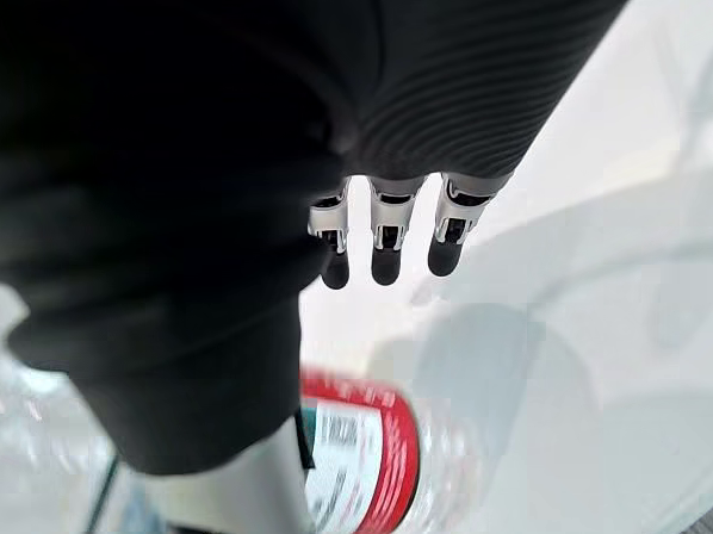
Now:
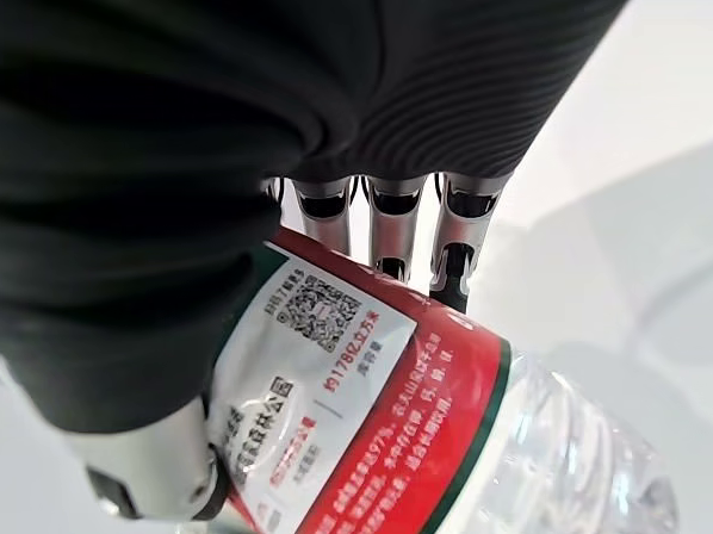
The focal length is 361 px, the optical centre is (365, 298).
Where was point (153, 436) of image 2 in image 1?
moved
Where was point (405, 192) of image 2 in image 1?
on the gripper
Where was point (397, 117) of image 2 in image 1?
on the gripper
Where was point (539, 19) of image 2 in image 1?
on the gripper
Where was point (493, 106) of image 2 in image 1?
on the gripper
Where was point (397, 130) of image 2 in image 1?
on the gripper
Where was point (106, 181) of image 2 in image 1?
on the gripper
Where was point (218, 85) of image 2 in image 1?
on the gripper
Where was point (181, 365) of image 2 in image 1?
on the gripper
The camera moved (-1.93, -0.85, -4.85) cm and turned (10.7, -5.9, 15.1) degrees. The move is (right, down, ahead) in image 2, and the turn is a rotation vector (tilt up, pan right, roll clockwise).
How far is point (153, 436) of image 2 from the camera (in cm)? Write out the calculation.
In image 1: it moved, so can't triangulate
Depth ~ 6.6 cm
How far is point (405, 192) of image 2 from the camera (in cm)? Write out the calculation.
In image 1: it moves with the camera, so can't triangulate
Depth ~ 12.0 cm
